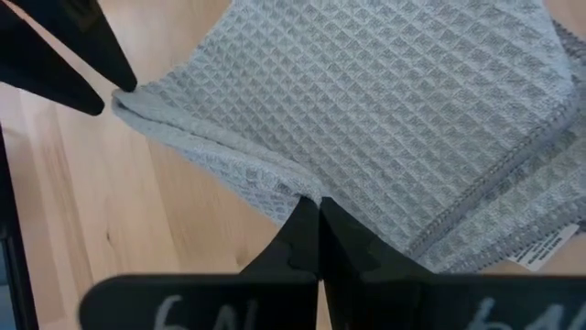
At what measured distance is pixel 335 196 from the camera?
0.469ft

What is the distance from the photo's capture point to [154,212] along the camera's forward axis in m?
0.21

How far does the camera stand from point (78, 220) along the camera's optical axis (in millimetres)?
252

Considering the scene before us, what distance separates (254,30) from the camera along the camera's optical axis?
6.69 inches

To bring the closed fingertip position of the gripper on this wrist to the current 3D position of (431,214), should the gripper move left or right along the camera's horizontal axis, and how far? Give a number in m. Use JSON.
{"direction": "right", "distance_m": 0.049}

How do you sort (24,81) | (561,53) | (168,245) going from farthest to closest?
(168,245), (24,81), (561,53)

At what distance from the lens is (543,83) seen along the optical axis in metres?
0.12

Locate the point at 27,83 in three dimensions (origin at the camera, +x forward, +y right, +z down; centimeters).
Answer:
(14.4, -13.0, -4.0)

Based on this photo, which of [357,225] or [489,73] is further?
[489,73]

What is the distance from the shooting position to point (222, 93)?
0.18 meters

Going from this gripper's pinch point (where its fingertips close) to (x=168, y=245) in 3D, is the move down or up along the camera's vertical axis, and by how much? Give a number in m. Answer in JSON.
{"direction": "down", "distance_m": 0.037}

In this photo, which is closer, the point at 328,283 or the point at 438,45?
the point at 328,283

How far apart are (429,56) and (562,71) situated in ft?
0.16

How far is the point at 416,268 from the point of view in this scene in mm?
61

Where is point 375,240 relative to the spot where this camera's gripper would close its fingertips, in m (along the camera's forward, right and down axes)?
(-0.036, 0.009, 0.000)

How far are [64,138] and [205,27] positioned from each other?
0.563 feet

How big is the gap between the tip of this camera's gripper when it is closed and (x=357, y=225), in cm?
2.8

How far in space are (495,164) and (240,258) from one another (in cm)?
14.3

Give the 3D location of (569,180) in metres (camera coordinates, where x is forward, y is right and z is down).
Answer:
(0.116, 0.107, 0.005)

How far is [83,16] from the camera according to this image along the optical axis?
13.4 cm

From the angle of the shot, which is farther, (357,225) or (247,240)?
(247,240)

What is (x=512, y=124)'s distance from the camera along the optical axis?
0.12 m

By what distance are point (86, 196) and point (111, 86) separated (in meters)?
0.09

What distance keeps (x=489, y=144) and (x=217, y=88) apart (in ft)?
0.47

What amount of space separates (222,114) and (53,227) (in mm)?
215

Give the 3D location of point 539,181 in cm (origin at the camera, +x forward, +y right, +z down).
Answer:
(11.9, 9.9, 0.6)

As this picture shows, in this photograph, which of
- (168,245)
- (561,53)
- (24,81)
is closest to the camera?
(561,53)
